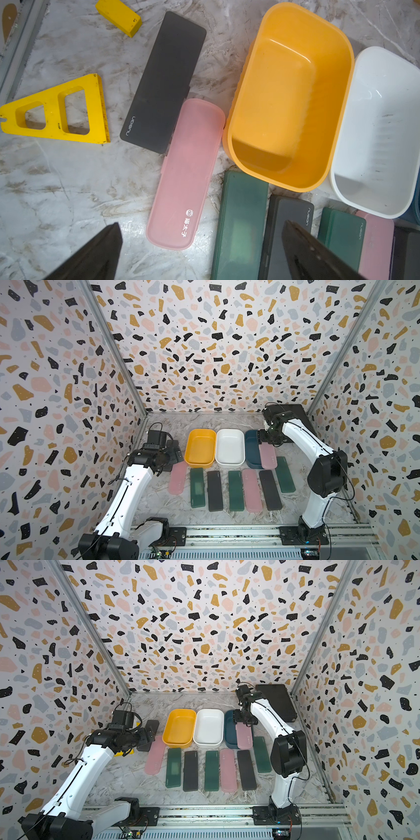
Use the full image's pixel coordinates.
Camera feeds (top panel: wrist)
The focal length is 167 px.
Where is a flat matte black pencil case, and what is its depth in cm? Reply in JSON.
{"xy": [164, 82], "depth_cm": 24.9}
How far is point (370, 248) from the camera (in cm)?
30.2
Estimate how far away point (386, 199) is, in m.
0.289
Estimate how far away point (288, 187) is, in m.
0.231
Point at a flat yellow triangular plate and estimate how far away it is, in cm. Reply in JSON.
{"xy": [53, 113], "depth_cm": 22.9}
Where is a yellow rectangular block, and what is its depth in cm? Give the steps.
Pixel: (118, 14)
Endpoints: (112, 23), (126, 5)
Span in pixels = sqrt((126 - 112)^2 + (23 - 5)^2) = 23 px
Physical span: about 3.4 cm
Distance from the camera = focal length * physical span / span in pixels = 167 * 3.4 / 23 = 24.7 cm
